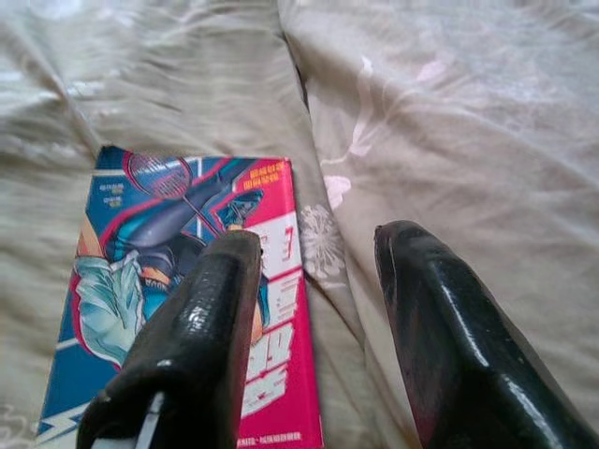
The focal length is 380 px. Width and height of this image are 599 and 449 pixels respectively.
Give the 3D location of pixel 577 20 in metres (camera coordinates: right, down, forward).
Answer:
(0.251, -0.180, 0.332)

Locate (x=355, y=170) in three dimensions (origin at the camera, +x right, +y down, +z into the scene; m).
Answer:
(0.044, -0.038, 0.278)

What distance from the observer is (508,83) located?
0.27m

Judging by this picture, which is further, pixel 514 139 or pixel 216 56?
pixel 216 56

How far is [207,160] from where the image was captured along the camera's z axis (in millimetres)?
308

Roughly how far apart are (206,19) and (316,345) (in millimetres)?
380

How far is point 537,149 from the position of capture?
23.6 centimetres

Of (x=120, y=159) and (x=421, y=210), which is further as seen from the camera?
(x=120, y=159)

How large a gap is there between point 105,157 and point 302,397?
0.23 meters

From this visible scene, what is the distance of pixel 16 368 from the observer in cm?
21.5

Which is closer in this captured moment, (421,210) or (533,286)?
(533,286)

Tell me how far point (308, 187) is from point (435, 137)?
0.11 metres

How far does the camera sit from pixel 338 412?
238 mm

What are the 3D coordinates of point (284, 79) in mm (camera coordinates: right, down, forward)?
(-12, -147, 386)

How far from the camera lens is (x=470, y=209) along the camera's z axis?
0.22m

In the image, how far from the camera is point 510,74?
27.9 centimetres

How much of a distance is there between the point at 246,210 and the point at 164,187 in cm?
6.5

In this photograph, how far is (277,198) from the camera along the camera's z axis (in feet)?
0.98

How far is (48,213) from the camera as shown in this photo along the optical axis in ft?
0.88

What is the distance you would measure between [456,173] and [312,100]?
171 mm

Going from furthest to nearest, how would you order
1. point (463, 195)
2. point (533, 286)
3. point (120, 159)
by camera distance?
point (120, 159), point (463, 195), point (533, 286)

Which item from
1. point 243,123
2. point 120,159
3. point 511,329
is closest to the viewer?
point 511,329

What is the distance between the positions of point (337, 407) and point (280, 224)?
13.1 centimetres
